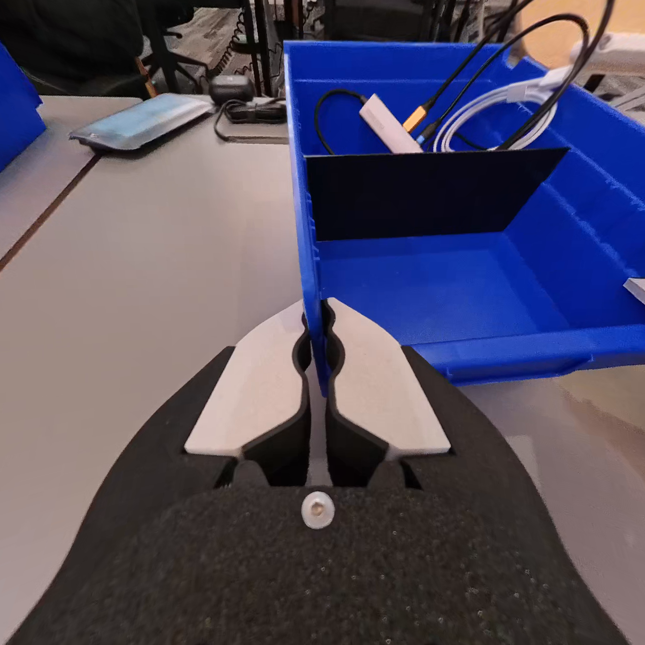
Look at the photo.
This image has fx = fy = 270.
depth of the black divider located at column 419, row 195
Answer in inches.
about 8.4in

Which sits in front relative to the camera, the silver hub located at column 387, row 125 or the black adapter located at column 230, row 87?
the silver hub

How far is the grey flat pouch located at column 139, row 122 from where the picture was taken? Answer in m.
about 0.390m

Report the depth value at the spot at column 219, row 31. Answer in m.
about 3.172m

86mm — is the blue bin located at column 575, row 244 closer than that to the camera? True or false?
false

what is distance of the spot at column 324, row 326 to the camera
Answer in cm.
about 12.0cm

